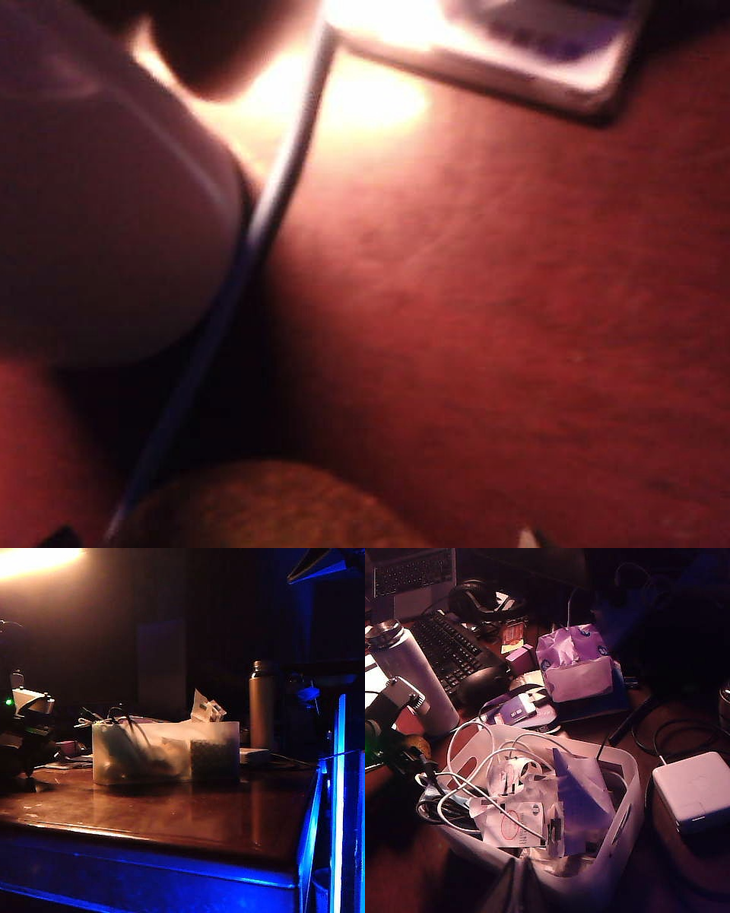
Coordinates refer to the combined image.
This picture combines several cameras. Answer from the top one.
Input: Does the white bottle at (63, 192) lie left or right of the jaws?
Output: left
Input: Forward gap along the tool axis between gripper tips and the white bottle at (63, 192) in centimetres? No need to be exact.
Output: 1
Input: Do the fingers need to come up or go down in the wrist cam's view to aim at the white bottle at (63, 192)?
Output: up
Input: The brown fuzzy kiwi at (305, 541): lateral and vertical shift needed to align the TCP in centimetres? No need to be exact.
Output: 0 right; 1 down
Input: How much distance separates the camera from the brown fuzzy kiwi at (305, 541) in centimetres? No need to be exact.
Output: 11
